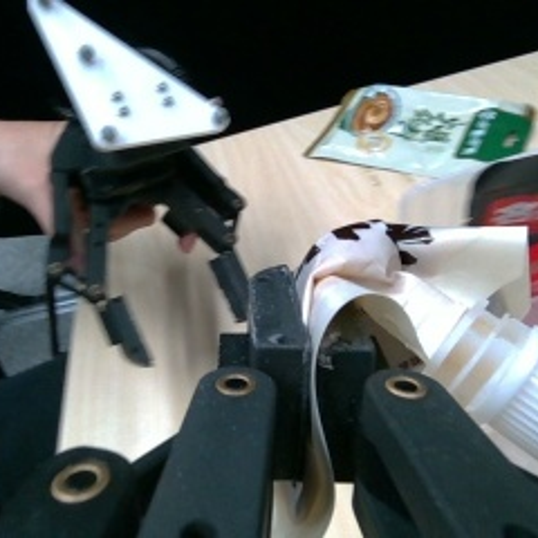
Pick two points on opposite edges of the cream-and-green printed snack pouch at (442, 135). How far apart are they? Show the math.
Actual span ≈ 16.8 cm
Endpoints: (334, 121), (525, 146)
Span in pixels = √((525 - 334)² + (146 - 121)²) = 193 px
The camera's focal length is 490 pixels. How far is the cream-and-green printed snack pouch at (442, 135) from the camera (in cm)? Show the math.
Depth = focal length · actual span / span in pixels = 490 · 16.8 / 193 = 42.7 cm
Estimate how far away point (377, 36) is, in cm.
80.8
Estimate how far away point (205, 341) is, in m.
0.323
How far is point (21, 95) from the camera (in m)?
0.968
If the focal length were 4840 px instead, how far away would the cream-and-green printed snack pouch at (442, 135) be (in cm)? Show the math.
Depth = focal length · actual span / span in pixels = 4840 · 16.8 / 193 = 421.3 cm
